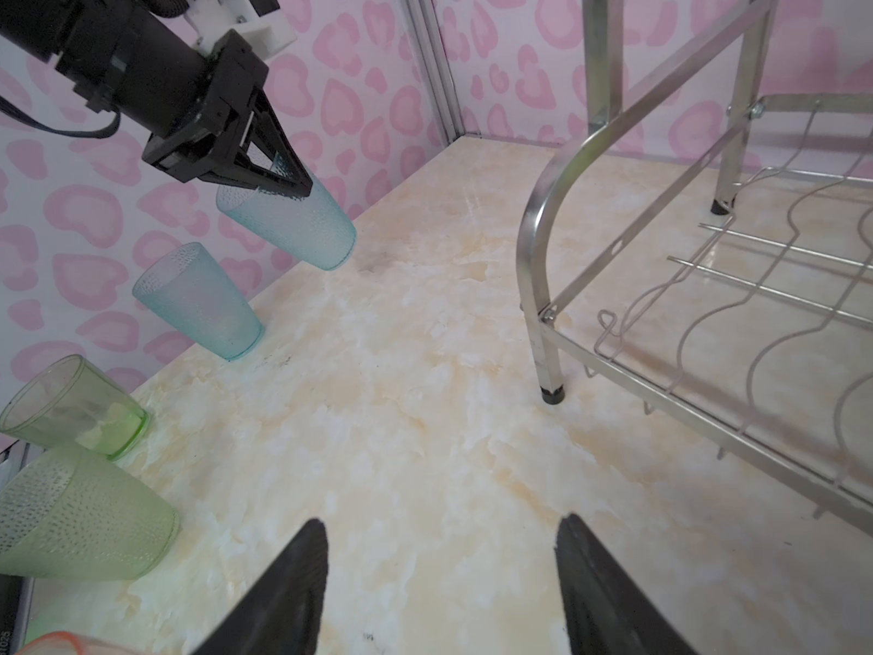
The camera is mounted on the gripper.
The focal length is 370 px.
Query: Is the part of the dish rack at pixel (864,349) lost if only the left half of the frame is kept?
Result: yes
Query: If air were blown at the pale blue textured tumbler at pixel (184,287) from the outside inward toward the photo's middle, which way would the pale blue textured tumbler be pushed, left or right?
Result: right
